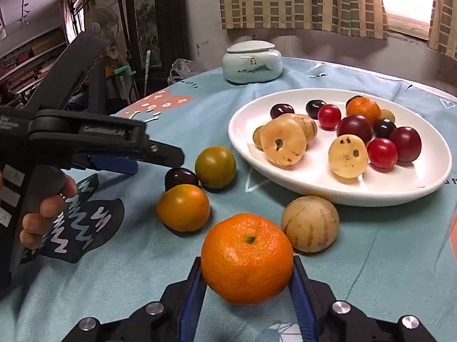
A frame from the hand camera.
Say which is more distant from the camera: the white oval plate at column 404, row 184 or the mandarin at column 246, row 254. Tell me briefly.
=> Probably the white oval plate.
Does the mandarin at column 246, row 254 fit in 20 millimeters of space side to side? (yes/no)
=> no
Judging from the image, how far is the white oval plate at column 404, row 184 from the mandarin at column 246, row 254? Roughly is fine. Tell me briefly.
=> Just about 178 millimeters.
